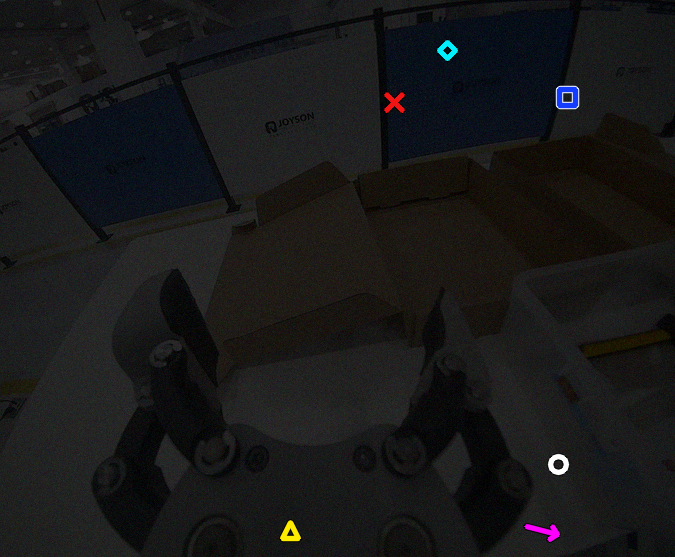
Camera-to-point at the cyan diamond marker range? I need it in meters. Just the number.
1.73
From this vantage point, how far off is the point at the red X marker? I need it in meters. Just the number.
1.94
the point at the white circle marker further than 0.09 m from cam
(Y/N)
Y.
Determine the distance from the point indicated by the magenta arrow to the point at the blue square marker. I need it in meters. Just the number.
3.26
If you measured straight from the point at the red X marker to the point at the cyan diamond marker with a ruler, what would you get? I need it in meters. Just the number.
0.49
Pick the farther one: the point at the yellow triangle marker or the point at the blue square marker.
point at the blue square marker
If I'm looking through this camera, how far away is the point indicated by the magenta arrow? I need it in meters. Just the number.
0.16
